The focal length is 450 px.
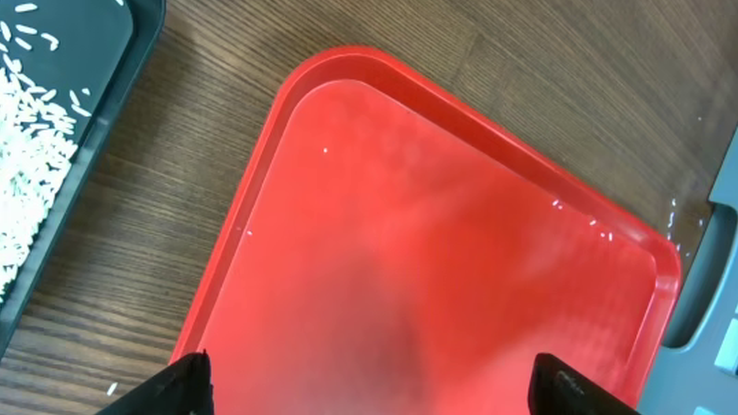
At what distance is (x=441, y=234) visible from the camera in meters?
0.278

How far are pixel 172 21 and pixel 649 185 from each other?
1.248 ft

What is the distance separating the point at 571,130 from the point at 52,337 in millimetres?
333

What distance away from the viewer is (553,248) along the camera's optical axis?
0.329 m

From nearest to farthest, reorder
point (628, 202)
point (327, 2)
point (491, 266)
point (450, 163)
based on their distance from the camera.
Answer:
1. point (327, 2)
2. point (450, 163)
3. point (491, 266)
4. point (628, 202)

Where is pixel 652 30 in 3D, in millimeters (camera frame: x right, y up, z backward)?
(224, 140, -350)

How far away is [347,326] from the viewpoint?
257 millimetres

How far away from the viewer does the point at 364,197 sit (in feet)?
0.819

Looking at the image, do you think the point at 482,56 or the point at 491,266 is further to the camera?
the point at 491,266

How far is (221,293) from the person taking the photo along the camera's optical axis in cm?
22.1

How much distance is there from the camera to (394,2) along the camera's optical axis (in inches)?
9.60

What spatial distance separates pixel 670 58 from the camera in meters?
0.366

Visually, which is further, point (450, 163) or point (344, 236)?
point (450, 163)

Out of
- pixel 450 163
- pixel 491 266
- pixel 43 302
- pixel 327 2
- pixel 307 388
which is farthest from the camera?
pixel 491 266

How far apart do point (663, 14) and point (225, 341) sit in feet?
1.315

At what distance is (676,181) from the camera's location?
1.306ft

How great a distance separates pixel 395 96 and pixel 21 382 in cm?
22.1

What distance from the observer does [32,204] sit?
177 mm

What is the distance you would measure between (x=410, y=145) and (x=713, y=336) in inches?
13.63

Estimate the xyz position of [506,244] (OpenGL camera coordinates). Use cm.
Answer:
(9.5, -2.6, -30.6)

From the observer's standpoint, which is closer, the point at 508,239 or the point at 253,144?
the point at 253,144

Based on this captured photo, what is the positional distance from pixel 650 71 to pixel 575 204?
13.4 centimetres

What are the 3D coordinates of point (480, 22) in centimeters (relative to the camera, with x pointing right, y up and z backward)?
(6.8, 11.2, -27.2)
